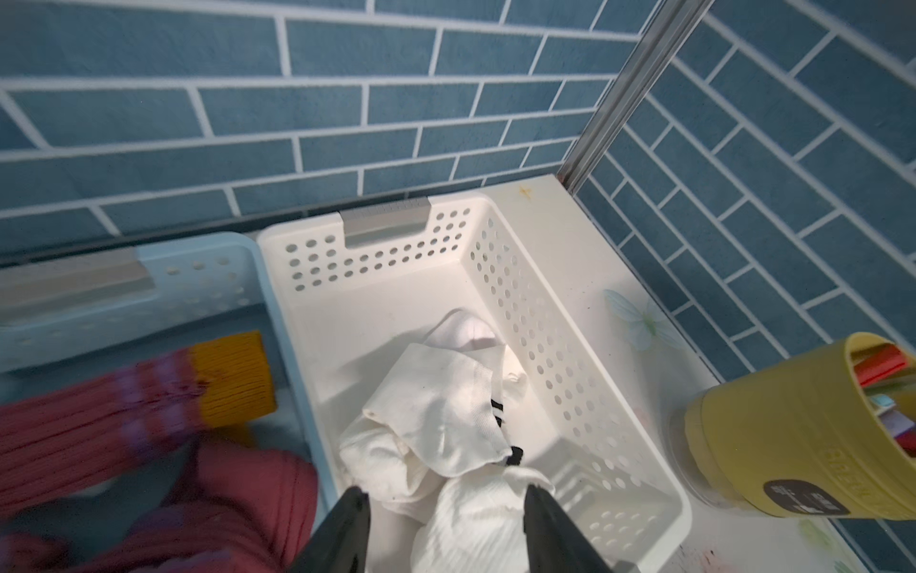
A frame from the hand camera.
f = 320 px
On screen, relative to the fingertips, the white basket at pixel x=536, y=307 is higher.
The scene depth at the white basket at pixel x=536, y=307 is 11.2 inches.
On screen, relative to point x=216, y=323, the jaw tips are lower.
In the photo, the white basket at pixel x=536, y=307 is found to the right of the gripper.
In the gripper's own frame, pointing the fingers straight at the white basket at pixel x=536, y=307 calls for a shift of 3.1 inches to the right and 1.7 inches down.
